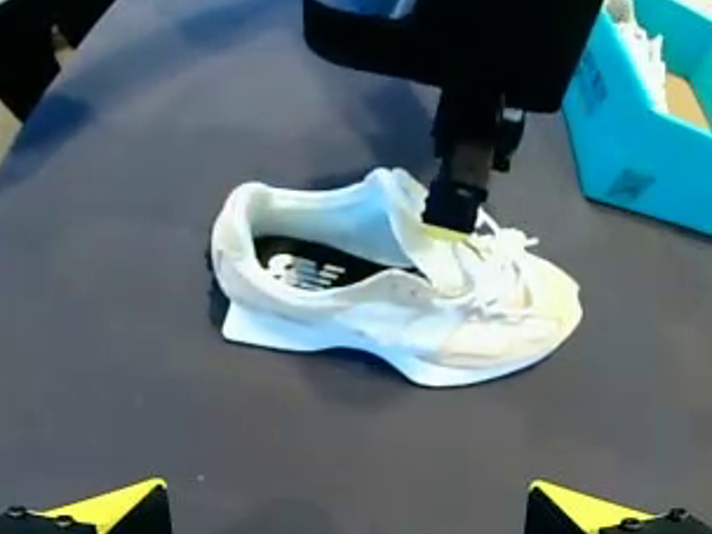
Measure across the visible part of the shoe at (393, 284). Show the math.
Physical size ≈ 12.2 cm
Edge pixels: (378, 355), (417, 183)
Apparent size = sqrt((417 - 378)^2 + (355 - 183)^2) = 176 px
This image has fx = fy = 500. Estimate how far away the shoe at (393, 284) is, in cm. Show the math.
Distance = focal length * physical size / apparent size = 500 * 12.2 / 176 = 34.7 cm
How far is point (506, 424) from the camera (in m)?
0.372
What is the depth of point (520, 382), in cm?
38.9
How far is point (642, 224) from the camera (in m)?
0.485
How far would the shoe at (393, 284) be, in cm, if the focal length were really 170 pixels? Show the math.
Distance = focal length * physical size / apparent size = 170 * 12.2 / 176 = 11.8 cm
